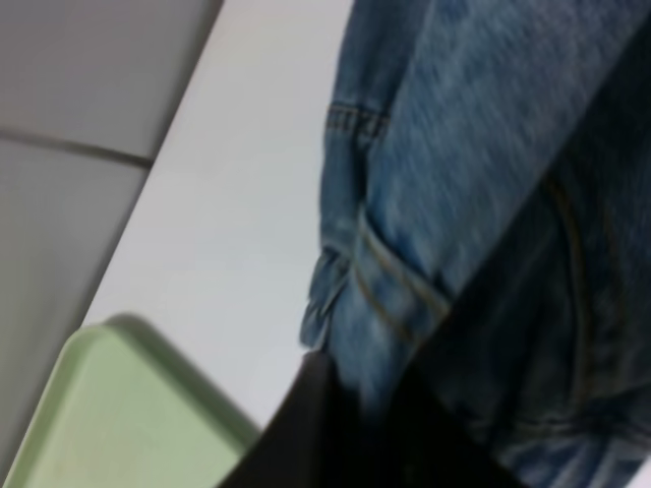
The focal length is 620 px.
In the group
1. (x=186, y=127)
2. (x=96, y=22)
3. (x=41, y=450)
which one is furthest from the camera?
(x=41, y=450)

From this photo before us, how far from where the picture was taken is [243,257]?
0.282 meters

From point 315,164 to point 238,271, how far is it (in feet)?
0.204

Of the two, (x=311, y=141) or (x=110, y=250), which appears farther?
(x=110, y=250)

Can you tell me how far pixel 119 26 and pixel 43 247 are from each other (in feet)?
0.373

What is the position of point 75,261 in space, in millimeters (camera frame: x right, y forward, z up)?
(-131, 328, -10)

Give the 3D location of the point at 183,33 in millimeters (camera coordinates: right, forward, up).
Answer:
(-68, 300, 101)

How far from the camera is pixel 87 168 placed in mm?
301

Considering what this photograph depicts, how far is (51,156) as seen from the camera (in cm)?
28.3

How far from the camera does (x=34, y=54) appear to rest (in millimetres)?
252

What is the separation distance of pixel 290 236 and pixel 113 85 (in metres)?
0.109

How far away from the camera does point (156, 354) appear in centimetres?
30.7

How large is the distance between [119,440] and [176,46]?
19.8 centimetres

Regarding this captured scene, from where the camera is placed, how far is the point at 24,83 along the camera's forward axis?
25.6cm

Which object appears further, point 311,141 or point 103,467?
point 103,467

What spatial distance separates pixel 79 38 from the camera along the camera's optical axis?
0.263 meters

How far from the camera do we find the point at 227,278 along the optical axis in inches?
11.29

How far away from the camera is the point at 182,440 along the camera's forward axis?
0.955 ft

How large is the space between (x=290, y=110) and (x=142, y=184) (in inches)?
3.96

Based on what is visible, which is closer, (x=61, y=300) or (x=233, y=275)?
(x=233, y=275)

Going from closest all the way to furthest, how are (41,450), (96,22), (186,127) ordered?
(96,22)
(186,127)
(41,450)

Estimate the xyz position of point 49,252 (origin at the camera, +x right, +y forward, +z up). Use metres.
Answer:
(-0.138, 0.312, -0.005)

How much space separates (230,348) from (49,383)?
126 millimetres
